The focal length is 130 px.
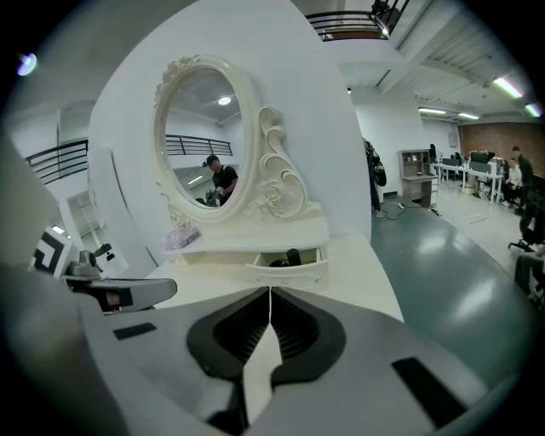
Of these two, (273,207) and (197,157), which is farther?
(197,157)

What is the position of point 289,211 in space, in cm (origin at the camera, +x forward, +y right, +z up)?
(36.7, 4.7, 3.5)

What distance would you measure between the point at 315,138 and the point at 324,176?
10.6cm

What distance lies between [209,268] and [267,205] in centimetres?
31.8

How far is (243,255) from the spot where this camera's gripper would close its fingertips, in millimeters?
375

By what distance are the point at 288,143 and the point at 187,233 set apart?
19.97 inches

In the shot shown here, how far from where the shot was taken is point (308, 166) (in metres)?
0.33

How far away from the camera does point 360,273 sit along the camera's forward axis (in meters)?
0.24

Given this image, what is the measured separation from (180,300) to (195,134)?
17.078ft

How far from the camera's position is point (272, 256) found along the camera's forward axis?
305mm

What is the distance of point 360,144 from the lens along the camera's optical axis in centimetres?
27.3

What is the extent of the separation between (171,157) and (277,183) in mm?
4668

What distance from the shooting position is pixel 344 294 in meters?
0.21

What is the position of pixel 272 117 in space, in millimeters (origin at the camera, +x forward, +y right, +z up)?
(275, -2, 271)

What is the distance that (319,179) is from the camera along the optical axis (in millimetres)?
334

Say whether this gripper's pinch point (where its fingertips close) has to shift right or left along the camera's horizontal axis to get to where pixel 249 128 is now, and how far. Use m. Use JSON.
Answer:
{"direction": "left", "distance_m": 0.055}

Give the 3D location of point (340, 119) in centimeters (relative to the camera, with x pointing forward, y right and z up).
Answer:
(25.9, 17.6, 27.3)

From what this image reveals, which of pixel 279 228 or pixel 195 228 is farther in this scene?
pixel 195 228

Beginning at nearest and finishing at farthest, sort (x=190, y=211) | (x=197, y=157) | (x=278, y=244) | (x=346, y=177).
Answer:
(x=278, y=244), (x=346, y=177), (x=190, y=211), (x=197, y=157)

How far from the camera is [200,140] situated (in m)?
3.96

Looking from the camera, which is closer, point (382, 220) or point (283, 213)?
point (283, 213)

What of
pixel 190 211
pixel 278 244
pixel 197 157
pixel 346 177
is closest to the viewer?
pixel 278 244

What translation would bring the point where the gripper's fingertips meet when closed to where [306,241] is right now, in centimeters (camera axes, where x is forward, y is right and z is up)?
(15.0, 7.7, 1.7)

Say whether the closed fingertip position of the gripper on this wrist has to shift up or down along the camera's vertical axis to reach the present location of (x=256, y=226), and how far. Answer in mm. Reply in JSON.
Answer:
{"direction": "up", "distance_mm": 42}

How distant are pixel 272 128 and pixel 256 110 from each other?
65 mm

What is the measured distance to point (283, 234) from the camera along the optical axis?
1.048 ft

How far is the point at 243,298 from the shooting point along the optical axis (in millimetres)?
83
